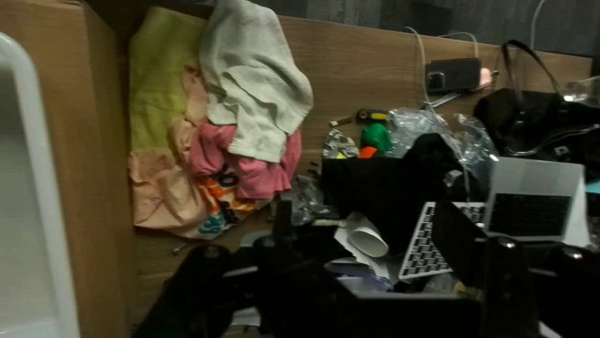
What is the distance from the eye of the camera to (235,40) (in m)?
0.683

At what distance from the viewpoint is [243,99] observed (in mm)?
661

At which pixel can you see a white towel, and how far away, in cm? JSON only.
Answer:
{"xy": [253, 89], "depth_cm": 68.0}

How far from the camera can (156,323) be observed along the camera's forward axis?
0.274ft

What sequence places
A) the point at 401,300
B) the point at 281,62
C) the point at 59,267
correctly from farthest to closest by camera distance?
the point at 281,62
the point at 59,267
the point at 401,300

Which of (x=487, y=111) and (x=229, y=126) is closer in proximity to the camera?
(x=229, y=126)

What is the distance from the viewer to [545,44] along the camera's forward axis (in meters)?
2.167

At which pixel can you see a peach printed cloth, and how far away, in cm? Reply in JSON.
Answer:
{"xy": [161, 197], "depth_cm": 66.4}

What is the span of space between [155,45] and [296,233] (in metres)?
0.494

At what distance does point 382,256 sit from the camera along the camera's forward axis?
2.727 feet

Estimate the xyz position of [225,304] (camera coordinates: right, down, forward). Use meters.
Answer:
(-0.025, 0.044, 0.112)

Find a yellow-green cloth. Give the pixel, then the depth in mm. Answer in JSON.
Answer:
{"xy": [157, 85], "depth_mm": 657}

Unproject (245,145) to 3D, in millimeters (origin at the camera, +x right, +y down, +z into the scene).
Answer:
(-106, -49, 648)

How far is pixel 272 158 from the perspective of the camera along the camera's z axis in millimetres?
685

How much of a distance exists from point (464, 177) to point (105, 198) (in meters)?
0.727

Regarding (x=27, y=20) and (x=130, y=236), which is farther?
(x=130, y=236)

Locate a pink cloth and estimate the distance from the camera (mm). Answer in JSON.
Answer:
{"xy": [213, 148], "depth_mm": 637}

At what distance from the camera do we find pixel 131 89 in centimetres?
63.3

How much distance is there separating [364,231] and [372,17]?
1.293 m

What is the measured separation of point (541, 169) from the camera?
92.3 cm

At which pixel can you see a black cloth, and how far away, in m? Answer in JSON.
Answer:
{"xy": [375, 183], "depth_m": 0.765}

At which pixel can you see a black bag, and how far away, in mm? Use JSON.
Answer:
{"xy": [539, 117], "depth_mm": 927}

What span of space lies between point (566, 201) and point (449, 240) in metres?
1.088
